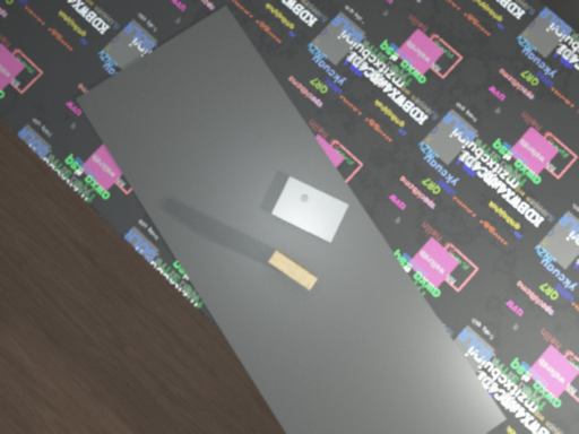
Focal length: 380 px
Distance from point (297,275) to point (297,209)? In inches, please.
3.6 inches

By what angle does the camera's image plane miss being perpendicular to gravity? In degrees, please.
5°

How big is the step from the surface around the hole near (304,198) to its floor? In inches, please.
0.2 inches

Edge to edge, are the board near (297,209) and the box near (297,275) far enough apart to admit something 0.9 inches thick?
yes

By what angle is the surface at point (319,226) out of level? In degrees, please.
0°

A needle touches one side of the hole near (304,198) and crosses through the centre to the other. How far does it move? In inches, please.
0.4 inches

